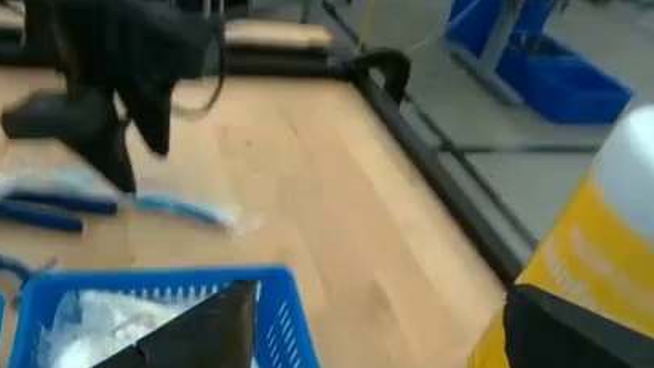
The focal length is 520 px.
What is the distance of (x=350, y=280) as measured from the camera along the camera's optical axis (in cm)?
40.8

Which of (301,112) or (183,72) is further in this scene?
(301,112)

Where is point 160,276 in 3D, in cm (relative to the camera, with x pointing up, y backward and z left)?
(-5.4, -29.9, 9.7)

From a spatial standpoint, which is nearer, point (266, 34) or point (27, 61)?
point (27, 61)

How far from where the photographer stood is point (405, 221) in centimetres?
48.4

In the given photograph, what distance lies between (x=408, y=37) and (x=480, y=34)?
437 mm

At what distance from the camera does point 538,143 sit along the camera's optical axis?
261.6 centimetres

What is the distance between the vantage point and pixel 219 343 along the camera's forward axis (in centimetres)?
7.8

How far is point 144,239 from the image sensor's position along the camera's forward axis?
0.395 metres

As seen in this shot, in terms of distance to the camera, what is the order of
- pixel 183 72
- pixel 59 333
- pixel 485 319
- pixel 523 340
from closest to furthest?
pixel 523 340 < pixel 59 333 < pixel 183 72 < pixel 485 319

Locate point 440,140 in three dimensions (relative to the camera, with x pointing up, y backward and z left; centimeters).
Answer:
(20.2, -240.6, -52.6)

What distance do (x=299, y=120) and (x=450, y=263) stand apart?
24.5 cm

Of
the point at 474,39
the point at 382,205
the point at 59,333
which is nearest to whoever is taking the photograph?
the point at 59,333

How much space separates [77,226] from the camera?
1.263 feet

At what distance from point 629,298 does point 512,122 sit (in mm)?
2684

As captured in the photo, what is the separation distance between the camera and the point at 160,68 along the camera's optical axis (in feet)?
1.163

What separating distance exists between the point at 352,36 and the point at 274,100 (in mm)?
2583

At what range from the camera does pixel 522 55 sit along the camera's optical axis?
9.669 feet

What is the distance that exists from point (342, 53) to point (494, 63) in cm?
255.0

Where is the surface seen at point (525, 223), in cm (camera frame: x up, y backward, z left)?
(-15.5, -202.2, -78.0)

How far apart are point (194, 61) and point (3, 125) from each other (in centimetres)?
12.1

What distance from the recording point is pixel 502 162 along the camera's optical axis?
93.34 inches
